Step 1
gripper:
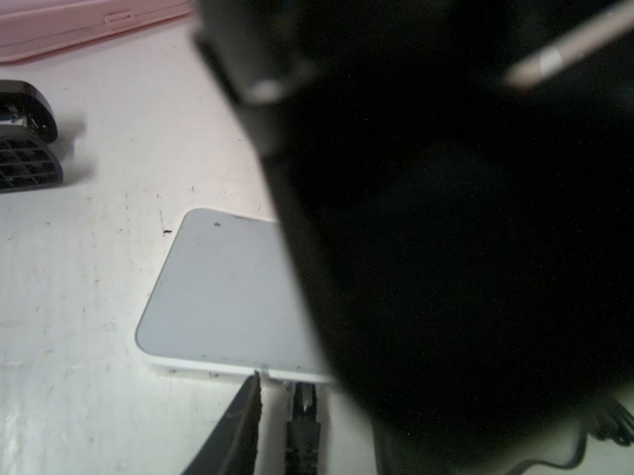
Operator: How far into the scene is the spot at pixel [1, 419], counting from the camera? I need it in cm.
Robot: 9.1 centimeters.
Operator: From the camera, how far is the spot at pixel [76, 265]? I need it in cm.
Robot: 12.2 centimeters.
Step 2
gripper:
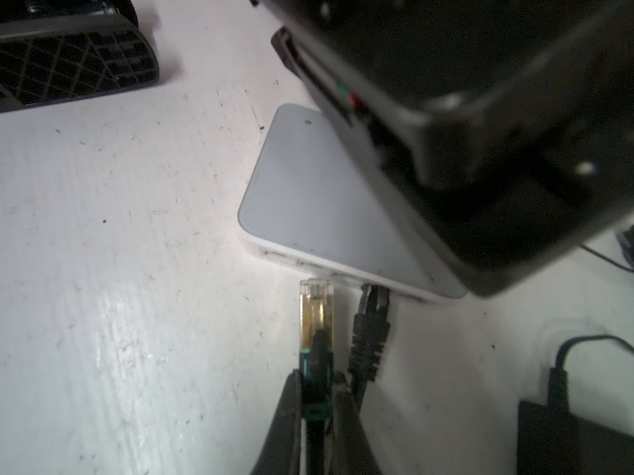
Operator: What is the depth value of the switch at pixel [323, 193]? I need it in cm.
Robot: 12.5 centimeters.
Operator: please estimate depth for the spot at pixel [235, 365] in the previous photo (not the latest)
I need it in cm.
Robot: 10.6 centimeters.
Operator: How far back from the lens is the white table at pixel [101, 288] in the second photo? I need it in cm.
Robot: 10.9 centimeters.
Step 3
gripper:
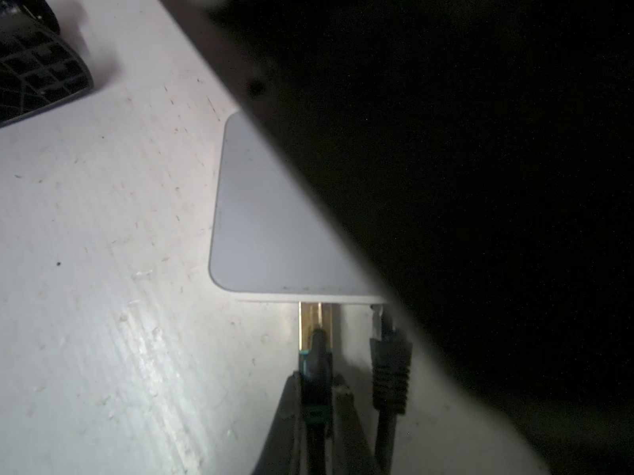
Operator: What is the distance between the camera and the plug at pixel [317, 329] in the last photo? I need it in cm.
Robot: 9.3 centimeters.
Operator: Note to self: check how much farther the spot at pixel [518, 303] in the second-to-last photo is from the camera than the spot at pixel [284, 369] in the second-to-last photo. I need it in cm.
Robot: 2.6 centimeters.
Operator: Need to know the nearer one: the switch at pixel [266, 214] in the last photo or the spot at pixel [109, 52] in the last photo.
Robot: The switch at pixel [266, 214] in the last photo.
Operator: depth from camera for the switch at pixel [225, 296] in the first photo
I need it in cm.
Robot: 12.0 centimeters.
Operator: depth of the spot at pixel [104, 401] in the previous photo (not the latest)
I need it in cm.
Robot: 9.8 centimeters.
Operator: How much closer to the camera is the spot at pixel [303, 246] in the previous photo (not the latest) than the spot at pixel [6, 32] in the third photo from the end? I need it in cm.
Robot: 5.2 centimeters.
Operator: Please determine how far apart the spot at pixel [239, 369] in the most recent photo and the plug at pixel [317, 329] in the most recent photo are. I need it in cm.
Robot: 3.5 centimeters.
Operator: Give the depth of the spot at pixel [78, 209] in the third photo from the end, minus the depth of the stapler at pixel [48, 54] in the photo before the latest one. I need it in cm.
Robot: 2.4 centimeters.
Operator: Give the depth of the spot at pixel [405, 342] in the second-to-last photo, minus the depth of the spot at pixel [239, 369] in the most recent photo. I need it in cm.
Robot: 2.2 centimeters.
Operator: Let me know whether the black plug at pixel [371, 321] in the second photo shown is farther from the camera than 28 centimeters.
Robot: Nope.
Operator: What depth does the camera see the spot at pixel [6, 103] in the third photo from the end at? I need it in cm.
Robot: 13.2 centimeters.
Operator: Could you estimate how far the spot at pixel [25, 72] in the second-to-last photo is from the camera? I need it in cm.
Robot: 11.5 centimeters.
